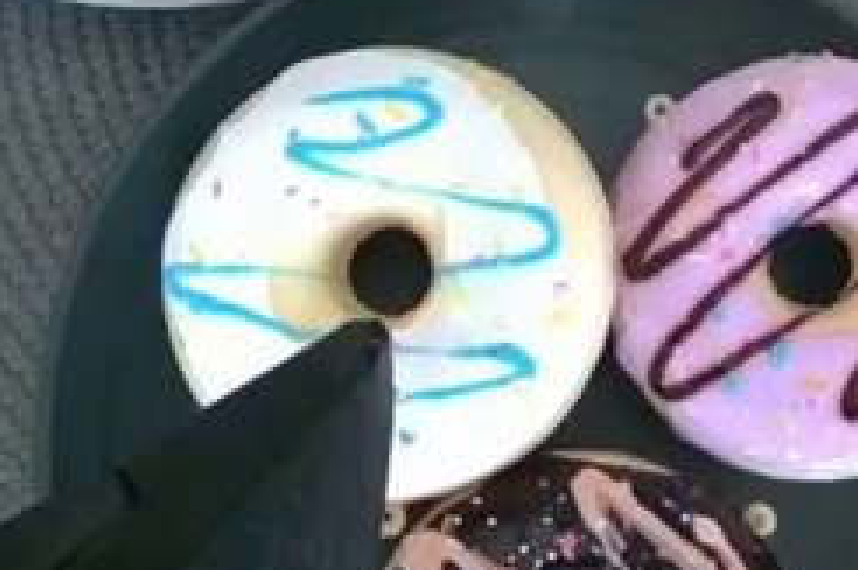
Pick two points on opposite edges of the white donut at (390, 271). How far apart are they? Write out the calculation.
Real size ≈ 8.0 cm
Edges: (198, 161), (595, 363)
Apparent size = √((595 - 198)² + (363 - 161)²) = 445 px
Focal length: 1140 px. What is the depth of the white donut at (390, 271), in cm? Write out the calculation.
Depth = focal length × real size / apparent size = 1140 × 8.0 / 445 = 20.5 cm
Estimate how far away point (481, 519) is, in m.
0.201
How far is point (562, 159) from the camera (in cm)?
20.4
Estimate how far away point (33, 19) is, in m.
0.238
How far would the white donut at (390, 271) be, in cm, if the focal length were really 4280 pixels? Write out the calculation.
Depth = focal length × real size / apparent size = 4280 × 8.0 / 445 = 76.9 cm
